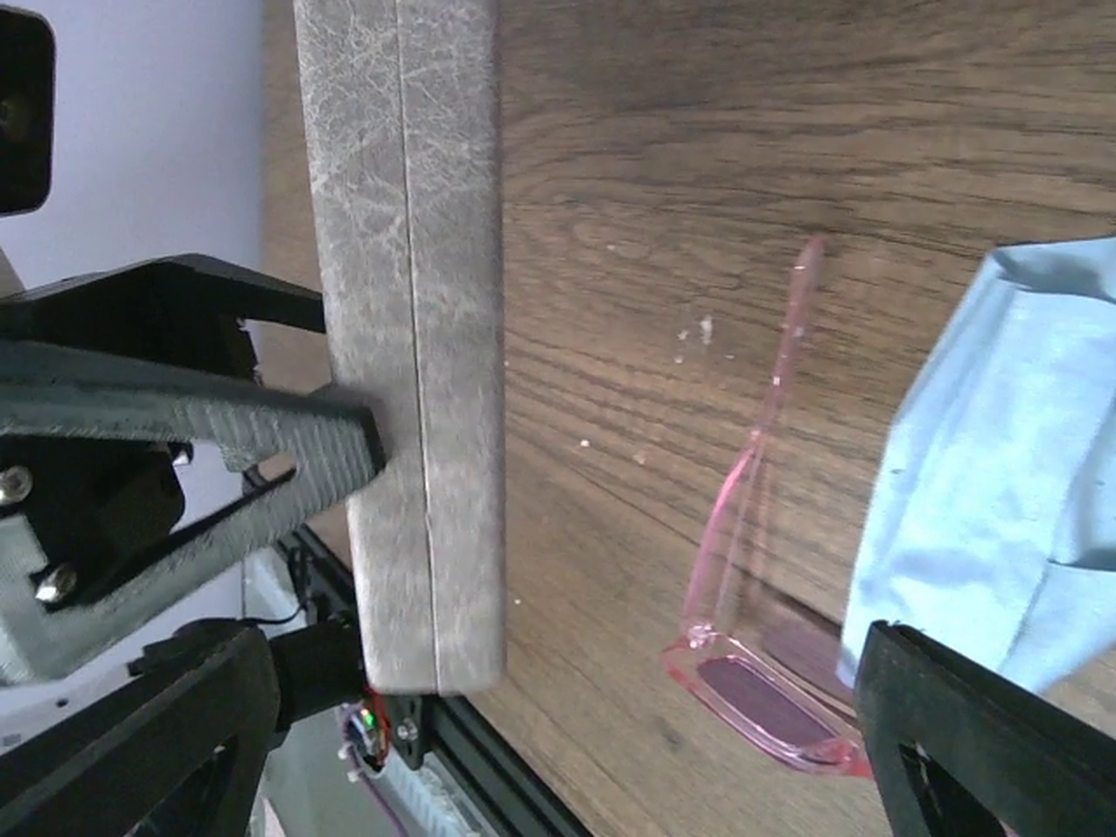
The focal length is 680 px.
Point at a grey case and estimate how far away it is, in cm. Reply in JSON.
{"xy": [401, 95], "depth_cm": 11.5}
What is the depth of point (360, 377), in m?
0.132
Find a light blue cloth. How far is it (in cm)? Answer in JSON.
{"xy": [989, 530], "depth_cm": 18.6}
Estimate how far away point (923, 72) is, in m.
0.191
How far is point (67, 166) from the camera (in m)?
0.555
